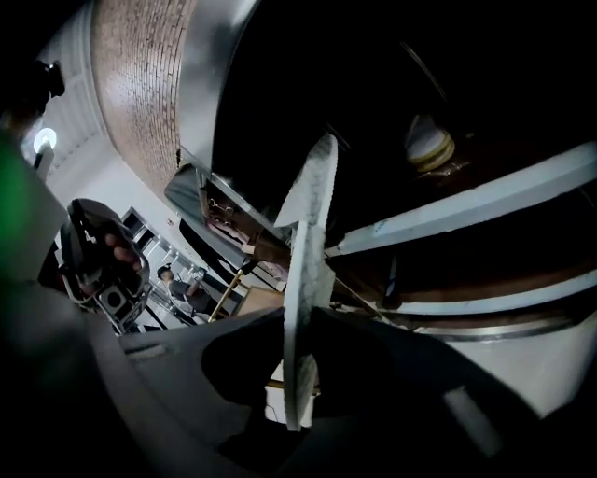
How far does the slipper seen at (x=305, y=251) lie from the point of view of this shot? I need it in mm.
Roughly 96 mm.
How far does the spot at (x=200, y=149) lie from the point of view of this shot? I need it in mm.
Roughly 149 mm.
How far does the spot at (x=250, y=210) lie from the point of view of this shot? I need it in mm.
Roughly 219 mm.
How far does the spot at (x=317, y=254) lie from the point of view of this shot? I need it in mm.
Roughly 98 mm.
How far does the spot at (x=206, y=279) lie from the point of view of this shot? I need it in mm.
Roughly 2514 mm.
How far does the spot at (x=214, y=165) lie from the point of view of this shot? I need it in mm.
Roughly 172 mm.
